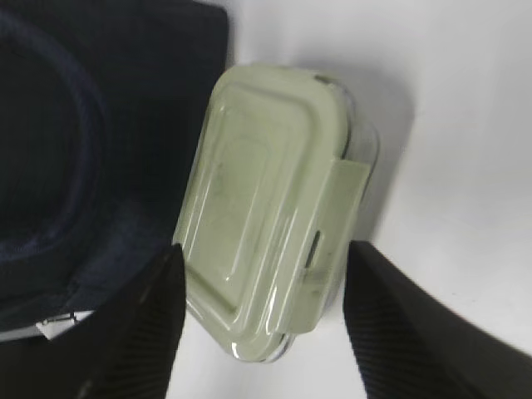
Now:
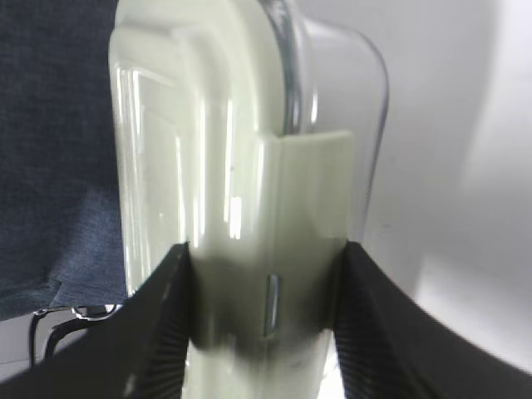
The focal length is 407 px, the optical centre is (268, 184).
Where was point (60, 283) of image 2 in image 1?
[78, 286]
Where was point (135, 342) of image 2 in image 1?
on the gripper
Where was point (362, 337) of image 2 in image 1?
on the gripper
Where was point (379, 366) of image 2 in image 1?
on the gripper
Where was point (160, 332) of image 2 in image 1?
on the gripper
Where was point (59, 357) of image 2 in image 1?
on the gripper
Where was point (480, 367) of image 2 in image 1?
on the gripper
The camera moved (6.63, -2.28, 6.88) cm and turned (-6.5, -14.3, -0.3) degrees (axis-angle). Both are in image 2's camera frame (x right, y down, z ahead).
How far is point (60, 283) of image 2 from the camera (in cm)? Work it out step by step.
Same point in image 1: (78, 286)
Lens distortion: small
With the camera's turn undone = (78, 286) rotated by (6.5, 14.3, 0.3) degrees = (193, 231)
Disparity in x = 193 - 60 = 133 px
Pixels from centre = 193 - 268 = -75 px
Depth = (focal length × move right - pixels from centre × move ahead) / disparity = (407 × 6.63 - (-75) × 6.88) / 133 = (2698.41 - (-516)) / 133 = 3214.41 / 133 = 24.2 cm
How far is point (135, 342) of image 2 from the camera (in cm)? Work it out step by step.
Same point in image 1: it moves with the camera, so can't triangulate
Depth by eye ≈ 7.1 cm
